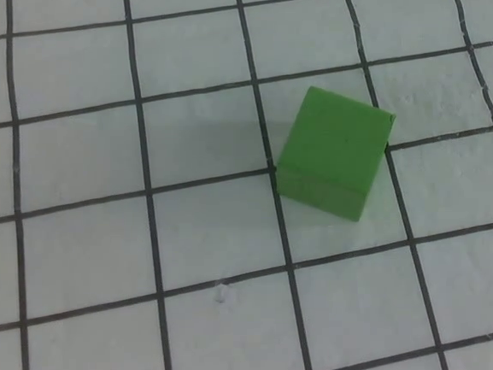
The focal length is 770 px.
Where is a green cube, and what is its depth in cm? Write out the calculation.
Location: (338, 138)
Edges: (313, 206), (352, 100)
Size in pixels = √((352 - 313)² + (206 - 100)²) = 113 px
Physical size ≈ 4.4 cm
Depth = focal length × physical size / size in pixels = 770 × 4.4 / 113 = 30.0 cm
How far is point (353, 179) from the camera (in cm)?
27.6
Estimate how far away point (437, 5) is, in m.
0.35
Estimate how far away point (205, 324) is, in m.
0.28
